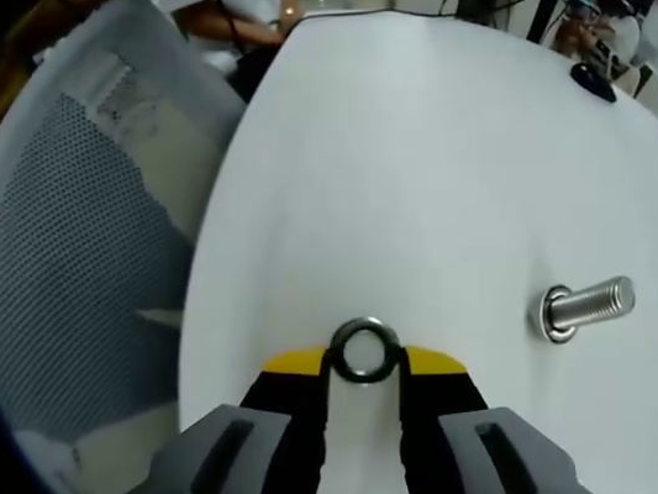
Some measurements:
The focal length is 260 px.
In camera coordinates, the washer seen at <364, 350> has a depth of 4.9 inches.
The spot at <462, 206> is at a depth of 5.7 inches.
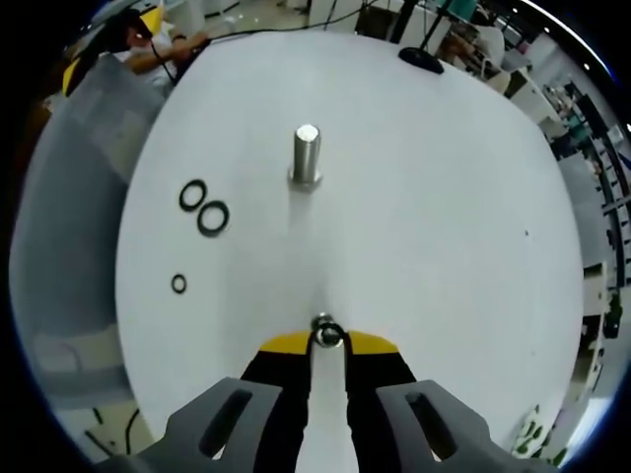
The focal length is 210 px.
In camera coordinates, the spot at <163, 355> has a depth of 5.4 inches.
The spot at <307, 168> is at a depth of 6.4 inches.
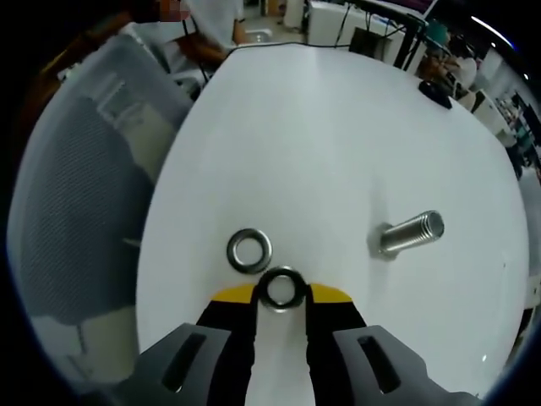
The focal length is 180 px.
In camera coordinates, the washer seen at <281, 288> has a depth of 4.8 inches.
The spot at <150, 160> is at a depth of 6.7 inches.
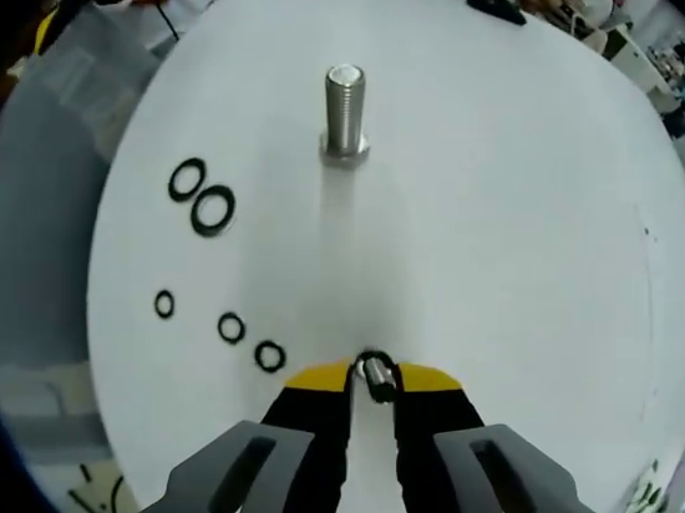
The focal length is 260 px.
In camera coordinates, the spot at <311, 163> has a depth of 6.3 inches.
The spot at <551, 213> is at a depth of 6.0 inches.
